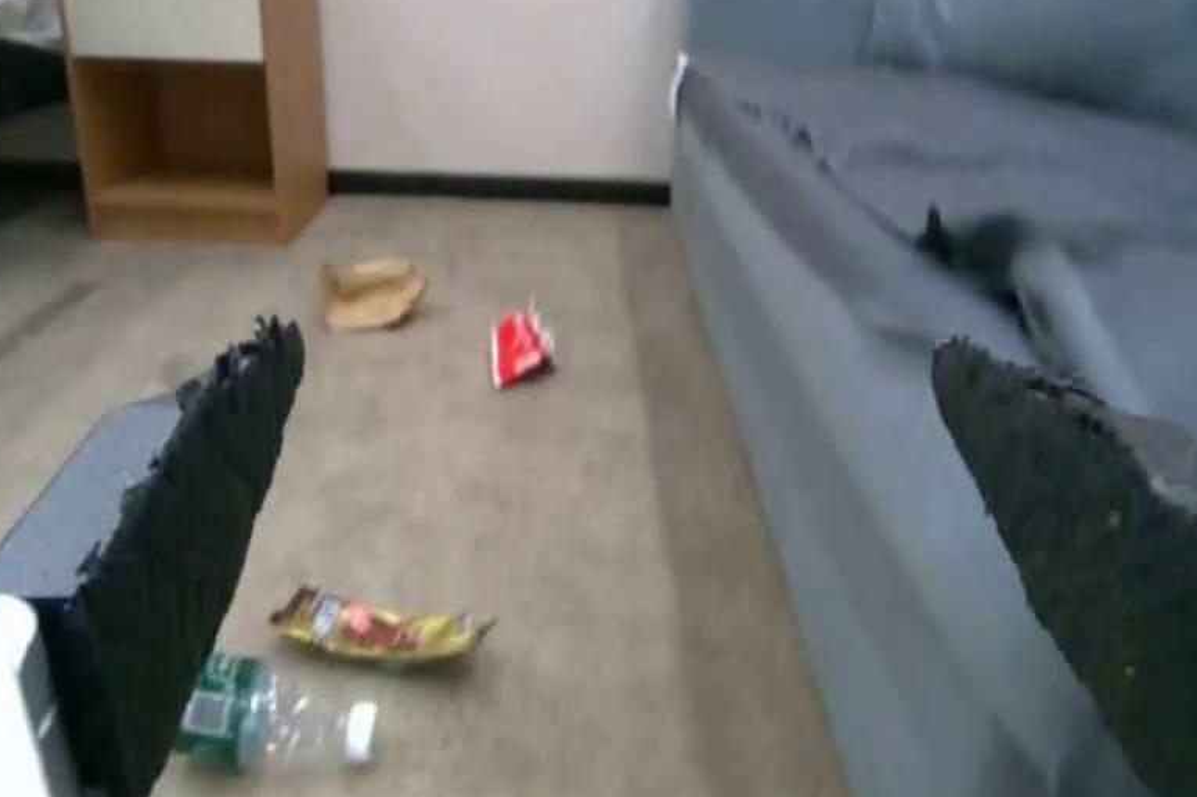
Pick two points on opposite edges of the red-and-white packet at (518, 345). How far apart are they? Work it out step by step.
True size ≈ 9.9 cm
Opposite edges: (490, 357), (551, 333)
Apparent size = sqrt((551 - 490)^2 + (357 - 333)^2) = 66 px
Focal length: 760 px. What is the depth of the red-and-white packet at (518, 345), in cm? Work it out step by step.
Distance from the camera = focal length * true size / apparent size = 760 * 9.9 / 66 = 114.0 cm
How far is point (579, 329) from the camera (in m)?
1.264
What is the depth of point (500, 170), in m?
1.805
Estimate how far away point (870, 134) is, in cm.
78.6
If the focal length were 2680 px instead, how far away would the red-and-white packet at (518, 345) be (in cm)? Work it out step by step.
Distance from the camera = focal length * true size / apparent size = 2680 * 9.9 / 66 = 402.0 cm
